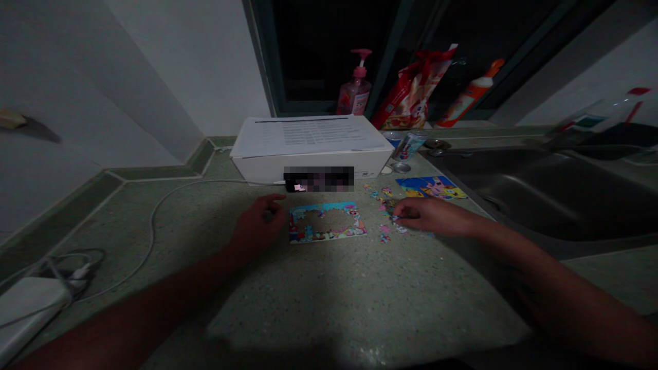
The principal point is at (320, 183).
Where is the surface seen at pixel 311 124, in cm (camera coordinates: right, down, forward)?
(-2.3, -20.6, 41.9)

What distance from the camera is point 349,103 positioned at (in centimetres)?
47.0

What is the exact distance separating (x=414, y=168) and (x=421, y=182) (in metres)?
0.074

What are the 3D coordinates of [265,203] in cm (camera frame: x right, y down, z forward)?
(-10.1, 4.6, 29.1)

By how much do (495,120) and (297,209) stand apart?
3.043 ft

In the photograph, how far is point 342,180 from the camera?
0.387 meters

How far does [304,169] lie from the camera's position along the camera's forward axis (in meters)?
0.373

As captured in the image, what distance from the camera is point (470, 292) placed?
252 millimetres

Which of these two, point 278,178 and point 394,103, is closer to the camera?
point 278,178

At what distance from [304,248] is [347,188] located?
19.7cm

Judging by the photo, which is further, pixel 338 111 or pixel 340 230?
pixel 338 111

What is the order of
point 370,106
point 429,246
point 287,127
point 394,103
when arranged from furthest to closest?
point 370,106
point 394,103
point 287,127
point 429,246

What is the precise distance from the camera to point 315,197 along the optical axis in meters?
0.389

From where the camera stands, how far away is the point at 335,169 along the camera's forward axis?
1.259 feet

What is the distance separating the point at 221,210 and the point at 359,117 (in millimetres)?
481

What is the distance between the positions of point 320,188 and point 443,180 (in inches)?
14.01

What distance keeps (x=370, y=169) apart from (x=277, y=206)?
0.264m

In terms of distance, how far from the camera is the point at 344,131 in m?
0.395

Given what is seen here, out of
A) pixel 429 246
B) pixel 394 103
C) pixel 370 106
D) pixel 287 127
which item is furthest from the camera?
pixel 370 106

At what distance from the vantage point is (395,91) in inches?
18.93

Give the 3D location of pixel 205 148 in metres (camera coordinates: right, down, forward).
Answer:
(-0.345, -0.140, 0.475)

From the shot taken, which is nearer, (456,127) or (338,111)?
(338,111)

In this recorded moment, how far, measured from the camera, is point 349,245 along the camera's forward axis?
30.2 cm
